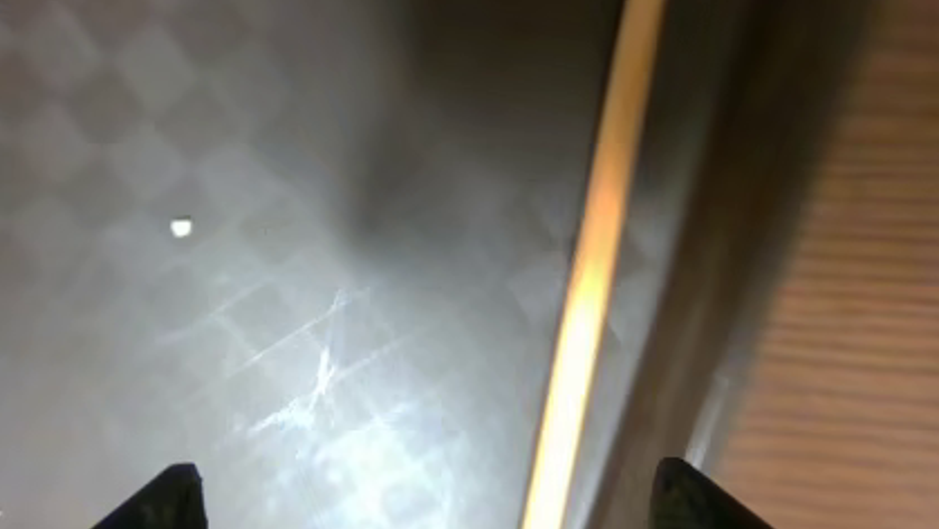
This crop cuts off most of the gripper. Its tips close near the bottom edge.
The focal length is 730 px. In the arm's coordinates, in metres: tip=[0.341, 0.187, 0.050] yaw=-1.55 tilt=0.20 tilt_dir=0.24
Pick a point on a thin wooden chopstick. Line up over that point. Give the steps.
Thin wooden chopstick: pixel (633, 59)
Spot straight below the gripper: (447, 365)
Offset right in the picture ~ 0.033 m
Offset up in the picture ~ 0.060 m
Picture right, in the arm's axes = (cos(yaw), sin(yaw)) = (cos(-1.55), sin(-1.55)) = (0.021, -1.000)
Picture up, in the arm's axes = (-sin(yaw), cos(yaw)) = (1.000, 0.021)
Move = offset right * picture right + offset up * picture up = 0.033 * (0.021, -1.000) + 0.060 * (1.000, 0.021) = (0.061, -0.032) m
Target = tip + move = (0.341, 0.187) + (0.061, -0.032) = (0.402, 0.155) m
Distance to move = sqrt(0.061**2 + (-0.032)**2) = 0.069 m
Lined up to begin with (within 0.02 m)? 0.069 >= 0.02, so no
